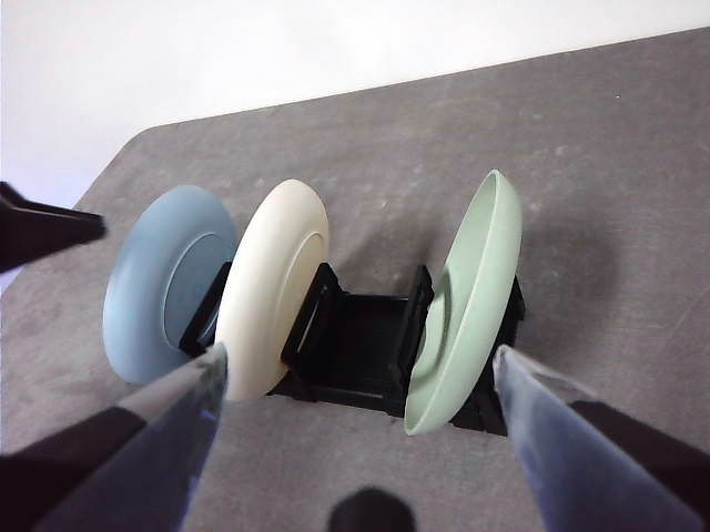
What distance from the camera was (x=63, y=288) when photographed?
76.7cm

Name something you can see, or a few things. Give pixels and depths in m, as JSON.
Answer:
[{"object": "blue plate", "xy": [151, 278], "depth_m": 0.421}, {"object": "rack", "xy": [355, 343], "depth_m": 0.494}]

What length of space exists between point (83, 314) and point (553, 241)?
0.623 m

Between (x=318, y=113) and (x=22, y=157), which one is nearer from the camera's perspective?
(x=318, y=113)

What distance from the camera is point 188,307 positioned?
1.579ft

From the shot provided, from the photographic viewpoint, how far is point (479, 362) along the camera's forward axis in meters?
0.289

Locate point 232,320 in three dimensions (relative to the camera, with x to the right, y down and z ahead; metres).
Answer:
(-0.091, 0.039, 0.346)

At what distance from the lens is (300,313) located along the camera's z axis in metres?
0.448

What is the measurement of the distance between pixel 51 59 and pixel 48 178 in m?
0.445

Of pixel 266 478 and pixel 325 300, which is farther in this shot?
pixel 325 300

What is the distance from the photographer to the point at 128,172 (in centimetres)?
94.3

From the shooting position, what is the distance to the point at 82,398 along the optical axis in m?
0.596

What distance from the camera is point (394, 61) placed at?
0.760 m

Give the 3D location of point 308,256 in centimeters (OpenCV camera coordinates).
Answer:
(-4.7, -0.7, 42.7)

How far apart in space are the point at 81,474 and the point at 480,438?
0.366 meters

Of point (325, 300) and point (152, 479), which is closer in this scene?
point (152, 479)

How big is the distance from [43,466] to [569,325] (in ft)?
1.384

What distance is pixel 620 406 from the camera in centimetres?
37.2
